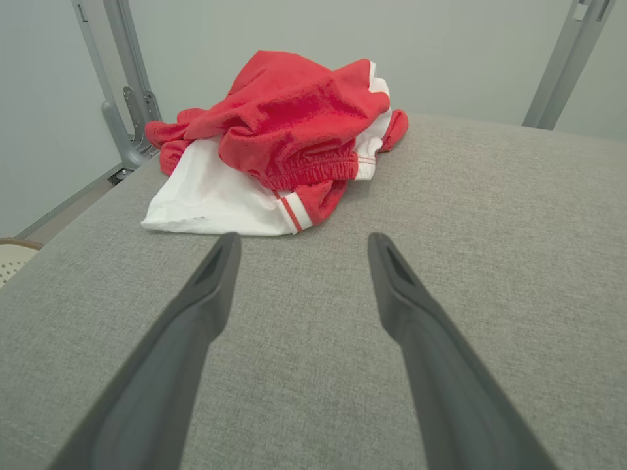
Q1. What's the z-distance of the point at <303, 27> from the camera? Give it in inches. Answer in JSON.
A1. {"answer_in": 24.8}

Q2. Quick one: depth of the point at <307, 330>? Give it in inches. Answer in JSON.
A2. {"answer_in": 7.4}

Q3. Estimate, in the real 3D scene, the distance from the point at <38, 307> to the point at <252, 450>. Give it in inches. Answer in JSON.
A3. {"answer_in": 6.4}

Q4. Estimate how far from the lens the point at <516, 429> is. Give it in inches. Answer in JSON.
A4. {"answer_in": 2.3}

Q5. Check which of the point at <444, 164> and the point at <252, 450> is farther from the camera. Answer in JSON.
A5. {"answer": "point at <444, 164>"}

